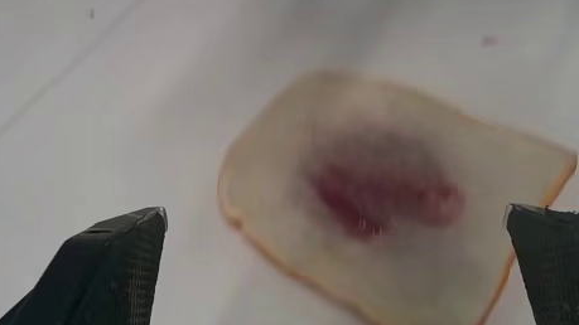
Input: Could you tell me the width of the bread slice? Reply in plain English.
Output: Around 13 centimetres, I'd say.
